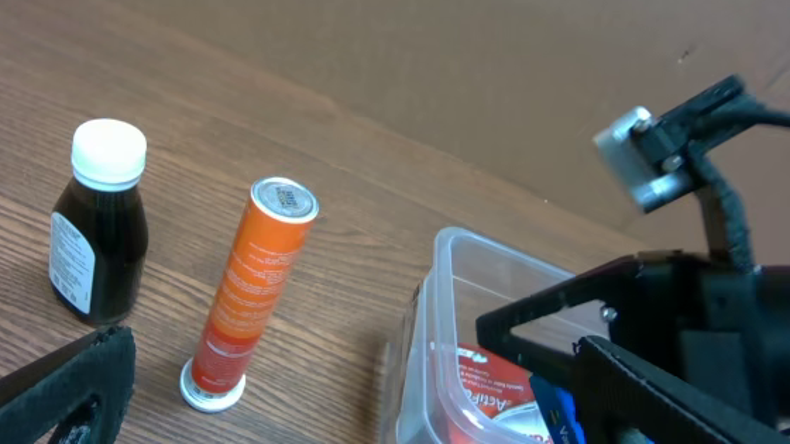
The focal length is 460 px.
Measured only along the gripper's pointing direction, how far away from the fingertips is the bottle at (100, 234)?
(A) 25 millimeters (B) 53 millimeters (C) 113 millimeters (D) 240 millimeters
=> C
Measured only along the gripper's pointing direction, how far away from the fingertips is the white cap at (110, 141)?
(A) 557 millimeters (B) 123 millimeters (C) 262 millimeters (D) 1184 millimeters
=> B
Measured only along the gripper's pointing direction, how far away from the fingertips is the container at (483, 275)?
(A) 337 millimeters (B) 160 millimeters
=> B
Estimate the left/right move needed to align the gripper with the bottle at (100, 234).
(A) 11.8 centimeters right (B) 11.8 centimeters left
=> B
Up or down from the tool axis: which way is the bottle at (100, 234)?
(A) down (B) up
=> A
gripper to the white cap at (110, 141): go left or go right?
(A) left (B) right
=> A
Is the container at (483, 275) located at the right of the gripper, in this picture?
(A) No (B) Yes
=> B
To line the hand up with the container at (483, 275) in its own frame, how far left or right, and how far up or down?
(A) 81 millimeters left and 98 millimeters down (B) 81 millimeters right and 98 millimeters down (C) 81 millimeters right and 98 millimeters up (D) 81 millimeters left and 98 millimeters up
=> B
